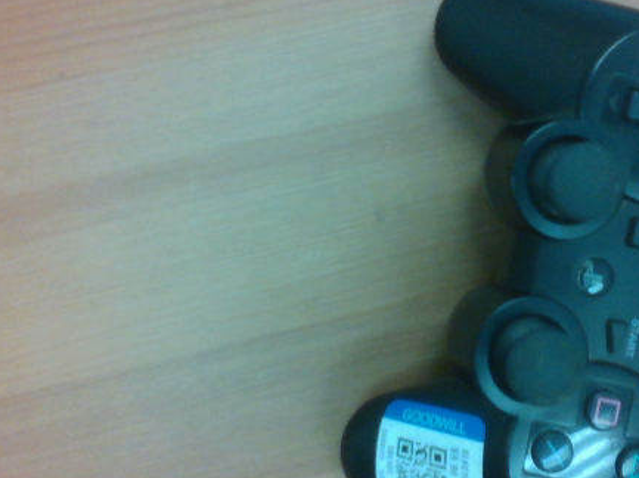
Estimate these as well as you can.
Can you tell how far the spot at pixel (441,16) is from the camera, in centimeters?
Close to 24.2 centimeters.
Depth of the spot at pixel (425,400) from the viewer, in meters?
0.223 meters from the camera.
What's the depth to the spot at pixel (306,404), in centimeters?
Roughly 25.2 centimeters.
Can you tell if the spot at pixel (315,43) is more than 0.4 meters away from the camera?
no
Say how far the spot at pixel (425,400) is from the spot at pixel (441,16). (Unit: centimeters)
That's roughly 10.3 centimeters.
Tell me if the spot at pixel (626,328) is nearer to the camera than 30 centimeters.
yes
